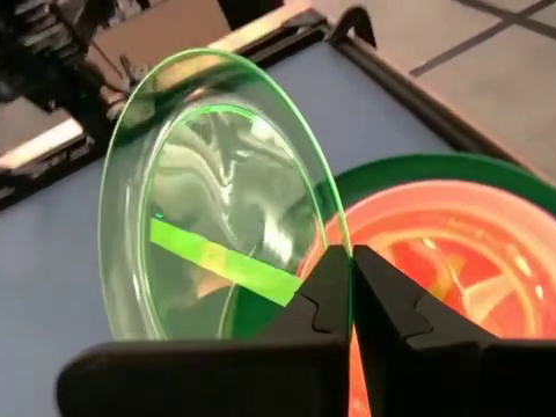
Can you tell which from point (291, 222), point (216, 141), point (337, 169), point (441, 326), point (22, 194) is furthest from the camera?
point (22, 194)

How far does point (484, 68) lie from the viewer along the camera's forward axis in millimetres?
1716

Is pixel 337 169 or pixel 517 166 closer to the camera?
pixel 517 166

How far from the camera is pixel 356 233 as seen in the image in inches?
11.24

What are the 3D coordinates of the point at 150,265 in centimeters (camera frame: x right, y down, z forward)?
(-6.0, 2.7, 18.2)

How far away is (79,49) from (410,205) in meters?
0.372

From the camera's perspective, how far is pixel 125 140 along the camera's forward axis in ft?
0.609

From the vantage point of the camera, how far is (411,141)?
1.226 ft

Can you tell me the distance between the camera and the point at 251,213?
6.14 inches

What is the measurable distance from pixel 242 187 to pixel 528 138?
1.564 metres

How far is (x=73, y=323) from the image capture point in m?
0.395

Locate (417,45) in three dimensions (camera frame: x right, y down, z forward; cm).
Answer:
(79.2, -92.2, 207.6)

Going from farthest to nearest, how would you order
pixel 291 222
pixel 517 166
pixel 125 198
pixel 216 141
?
pixel 517 166 → pixel 125 198 → pixel 216 141 → pixel 291 222

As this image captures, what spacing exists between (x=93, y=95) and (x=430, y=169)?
47.8 centimetres

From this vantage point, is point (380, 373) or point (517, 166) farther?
point (517, 166)

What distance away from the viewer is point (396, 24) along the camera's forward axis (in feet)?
7.554

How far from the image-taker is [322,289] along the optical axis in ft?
0.253

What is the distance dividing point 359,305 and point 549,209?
0.720ft

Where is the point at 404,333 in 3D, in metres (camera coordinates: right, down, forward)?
(0.021, 0.020, 0.060)

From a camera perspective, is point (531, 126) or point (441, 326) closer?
point (441, 326)

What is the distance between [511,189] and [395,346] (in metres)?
0.245

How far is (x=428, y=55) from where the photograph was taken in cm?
198.2

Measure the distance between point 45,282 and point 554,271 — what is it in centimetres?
50.4
